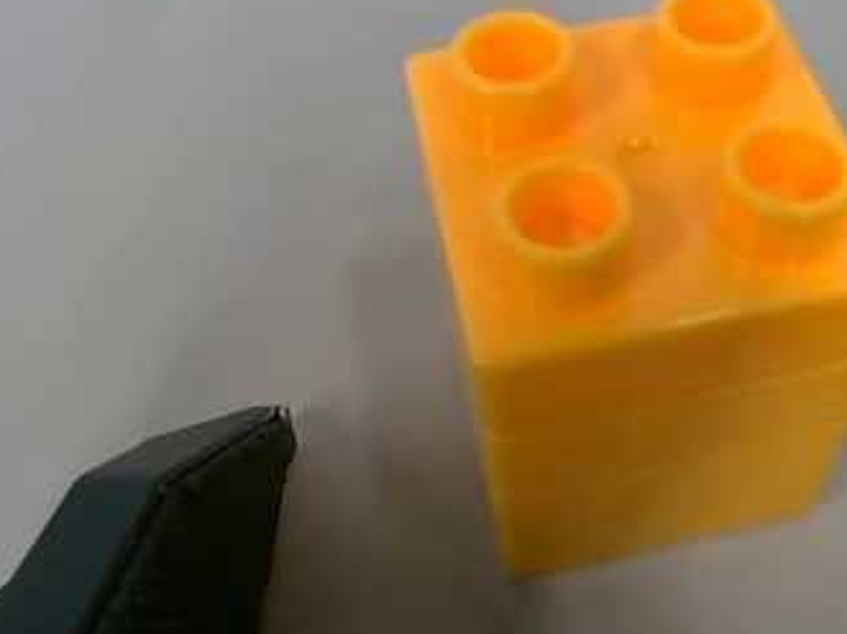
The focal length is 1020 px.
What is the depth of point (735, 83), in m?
0.08
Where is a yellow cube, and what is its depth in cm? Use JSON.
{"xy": [656, 267], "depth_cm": 7.4}
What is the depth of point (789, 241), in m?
0.07
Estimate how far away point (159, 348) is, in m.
0.11
